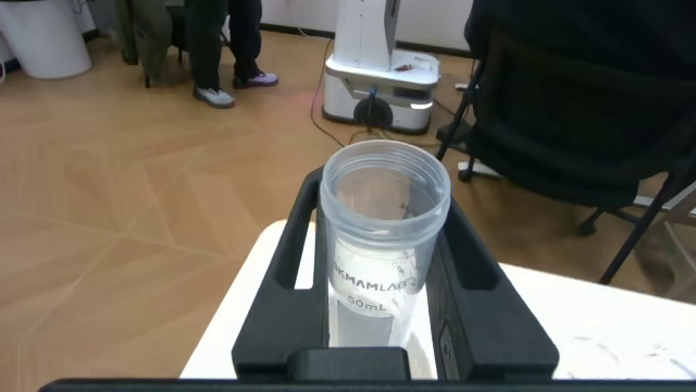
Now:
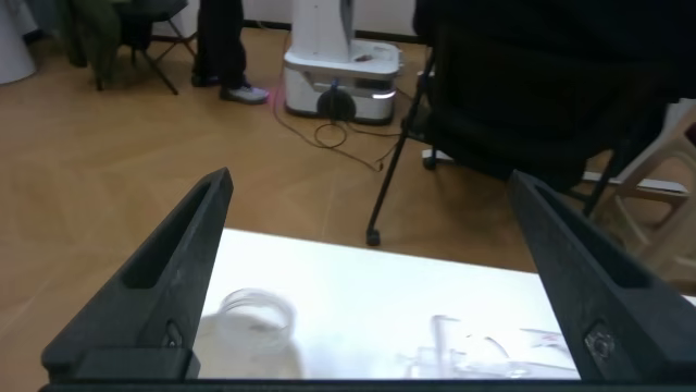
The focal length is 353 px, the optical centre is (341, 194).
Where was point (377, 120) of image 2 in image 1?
[413, 129]
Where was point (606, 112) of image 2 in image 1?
[667, 132]
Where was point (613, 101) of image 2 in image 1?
[677, 121]
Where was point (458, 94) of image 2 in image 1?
[506, 107]
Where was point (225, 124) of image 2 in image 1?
[264, 126]
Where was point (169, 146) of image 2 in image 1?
[209, 144]
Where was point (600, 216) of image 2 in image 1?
[647, 240]
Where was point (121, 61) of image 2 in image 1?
[169, 61]
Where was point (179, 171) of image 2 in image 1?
[219, 168]
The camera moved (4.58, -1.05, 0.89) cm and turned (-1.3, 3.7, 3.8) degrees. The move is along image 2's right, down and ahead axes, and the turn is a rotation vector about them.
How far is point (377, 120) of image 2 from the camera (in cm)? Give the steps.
Same point in image 1: (413, 129)
Lens distortion: small
With the camera's turn undone = (413, 129) rotated by (1.3, -3.7, -3.8) degrees = (385, 118)
Disparity in x = 385 - 377 = 8 px, too small to triangulate
Depth by eye: about 180.9 cm
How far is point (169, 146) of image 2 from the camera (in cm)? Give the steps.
Same point in image 1: (209, 144)
Lens distortion: small
With the camera's turn undone = (209, 144) rotated by (1.3, -3.7, -3.8) degrees = (178, 144)
Disparity in x = 178 - 169 = 9 px, too small to triangulate
Depth by eye: about 158.4 cm
